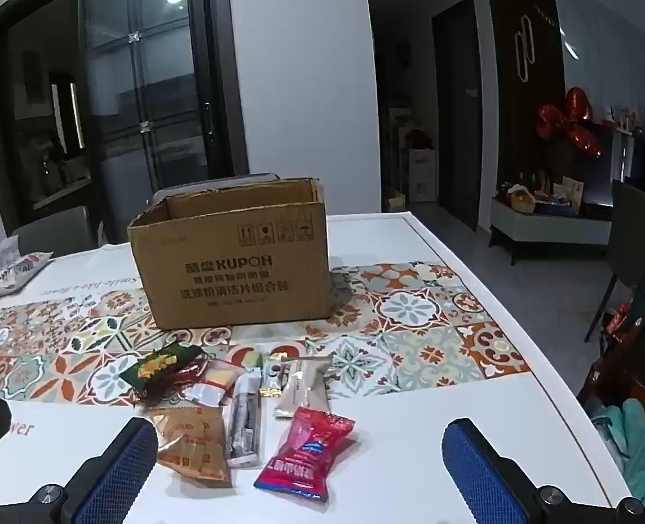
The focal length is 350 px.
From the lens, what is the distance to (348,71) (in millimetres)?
1375

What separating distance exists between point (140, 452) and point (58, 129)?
4.079 m

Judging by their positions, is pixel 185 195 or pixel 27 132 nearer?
pixel 185 195

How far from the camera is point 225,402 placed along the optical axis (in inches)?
12.15

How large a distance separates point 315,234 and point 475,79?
2891 millimetres

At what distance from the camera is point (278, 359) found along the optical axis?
1.188 ft

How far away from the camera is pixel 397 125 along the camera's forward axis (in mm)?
3735

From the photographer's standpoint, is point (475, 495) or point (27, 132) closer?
point (475, 495)

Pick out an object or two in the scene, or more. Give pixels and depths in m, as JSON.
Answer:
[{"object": "red packet", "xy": [306, 451], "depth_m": 0.229}, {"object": "open box", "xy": [233, 267], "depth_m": 0.391}]

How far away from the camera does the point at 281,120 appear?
1.445 meters

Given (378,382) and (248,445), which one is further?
(378,382)

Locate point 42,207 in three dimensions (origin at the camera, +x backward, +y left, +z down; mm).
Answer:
(-1770, 1862, -460)

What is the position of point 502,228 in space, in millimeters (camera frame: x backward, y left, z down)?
(-2311, -1313, -286)

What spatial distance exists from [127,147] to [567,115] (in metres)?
2.959

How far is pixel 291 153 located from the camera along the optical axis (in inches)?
59.43

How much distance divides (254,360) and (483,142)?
280.8cm

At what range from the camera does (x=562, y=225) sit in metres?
2.094

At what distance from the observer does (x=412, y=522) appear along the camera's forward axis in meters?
0.189
